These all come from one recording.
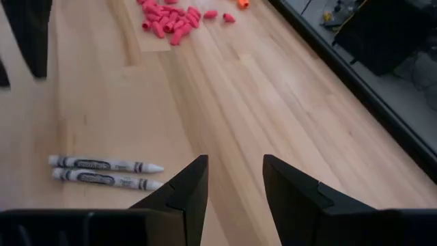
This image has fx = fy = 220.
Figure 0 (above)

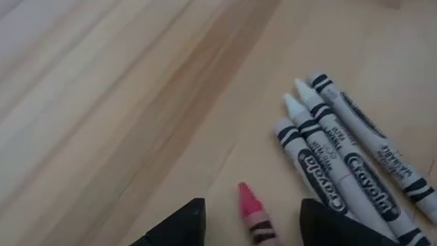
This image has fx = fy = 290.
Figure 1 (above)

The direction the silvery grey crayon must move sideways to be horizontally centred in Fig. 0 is right.
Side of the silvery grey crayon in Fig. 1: right.
